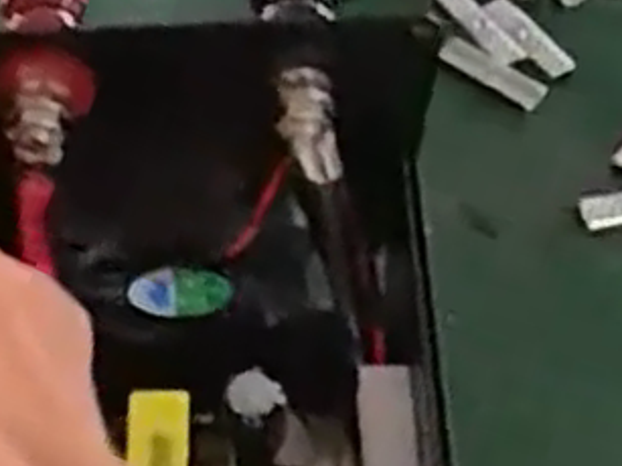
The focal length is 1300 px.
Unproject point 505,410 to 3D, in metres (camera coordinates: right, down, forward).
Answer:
(0.044, 0.040, 0.302)

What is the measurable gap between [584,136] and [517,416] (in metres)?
0.084

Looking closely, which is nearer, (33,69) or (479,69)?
(33,69)

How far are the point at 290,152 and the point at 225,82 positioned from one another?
0.019m

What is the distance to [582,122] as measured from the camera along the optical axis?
0.350 m

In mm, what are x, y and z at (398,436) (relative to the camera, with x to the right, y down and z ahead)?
(16, 39, 252)

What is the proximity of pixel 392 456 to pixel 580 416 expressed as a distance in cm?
6.8

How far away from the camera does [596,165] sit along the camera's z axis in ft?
1.112

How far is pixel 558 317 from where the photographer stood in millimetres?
317

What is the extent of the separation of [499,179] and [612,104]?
1.58 inches

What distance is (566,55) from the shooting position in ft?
1.177

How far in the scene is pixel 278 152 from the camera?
0.238 m

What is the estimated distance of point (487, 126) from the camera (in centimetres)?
34.9

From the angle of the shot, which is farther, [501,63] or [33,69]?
[501,63]

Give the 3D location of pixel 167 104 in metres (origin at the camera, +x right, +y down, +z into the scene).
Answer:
(-0.026, -0.024, 0.237)

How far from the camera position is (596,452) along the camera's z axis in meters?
0.298

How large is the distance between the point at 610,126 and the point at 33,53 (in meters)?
0.175

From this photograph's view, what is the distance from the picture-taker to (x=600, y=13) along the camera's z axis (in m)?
0.373

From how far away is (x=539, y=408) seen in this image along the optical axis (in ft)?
0.994
